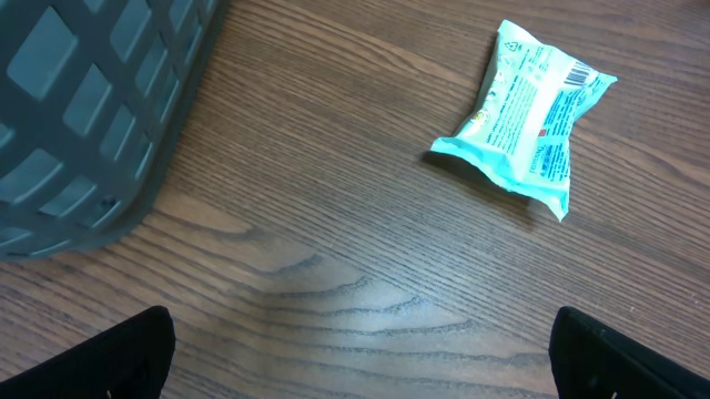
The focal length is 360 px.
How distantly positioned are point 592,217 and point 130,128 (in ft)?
0.859

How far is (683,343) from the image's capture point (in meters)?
0.208

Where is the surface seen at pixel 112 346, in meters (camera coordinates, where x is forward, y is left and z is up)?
(0.073, 0.050, -0.030)

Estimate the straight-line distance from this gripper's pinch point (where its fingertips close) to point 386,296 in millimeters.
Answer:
110

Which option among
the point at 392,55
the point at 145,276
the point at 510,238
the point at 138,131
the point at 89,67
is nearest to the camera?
the point at 89,67

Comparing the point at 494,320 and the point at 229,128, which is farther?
the point at 229,128

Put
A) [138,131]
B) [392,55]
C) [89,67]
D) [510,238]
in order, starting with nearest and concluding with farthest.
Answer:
[89,67] → [138,131] → [510,238] → [392,55]

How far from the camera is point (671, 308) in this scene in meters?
0.215

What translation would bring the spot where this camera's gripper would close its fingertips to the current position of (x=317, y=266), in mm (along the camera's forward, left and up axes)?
(109, 21, -4)

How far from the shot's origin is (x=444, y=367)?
192 mm

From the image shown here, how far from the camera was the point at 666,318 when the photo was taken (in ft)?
0.697

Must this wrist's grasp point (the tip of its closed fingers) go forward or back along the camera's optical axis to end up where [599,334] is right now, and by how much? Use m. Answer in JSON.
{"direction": "back", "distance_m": 0.022}

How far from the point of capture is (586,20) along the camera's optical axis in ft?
0.949

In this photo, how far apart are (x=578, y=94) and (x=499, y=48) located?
0.060m

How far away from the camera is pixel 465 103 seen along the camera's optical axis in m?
0.251

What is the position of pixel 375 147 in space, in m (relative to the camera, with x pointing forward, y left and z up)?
(0.233, -0.012, 0.034)

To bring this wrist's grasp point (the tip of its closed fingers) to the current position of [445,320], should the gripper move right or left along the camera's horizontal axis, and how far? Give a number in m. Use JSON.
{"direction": "right", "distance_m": 0.050}

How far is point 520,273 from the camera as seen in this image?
21.4cm

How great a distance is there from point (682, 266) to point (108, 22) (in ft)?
1.058

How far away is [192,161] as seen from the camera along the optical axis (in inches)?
8.60

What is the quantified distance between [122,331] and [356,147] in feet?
0.570

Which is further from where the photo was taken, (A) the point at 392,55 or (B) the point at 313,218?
(A) the point at 392,55

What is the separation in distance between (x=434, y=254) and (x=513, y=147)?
7.7 centimetres

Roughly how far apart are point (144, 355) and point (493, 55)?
0.835ft

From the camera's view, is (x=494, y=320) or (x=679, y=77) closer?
(x=494, y=320)

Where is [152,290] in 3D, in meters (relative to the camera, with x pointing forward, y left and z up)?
(0.192, 0.110, -0.049)

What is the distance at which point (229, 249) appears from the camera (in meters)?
0.203
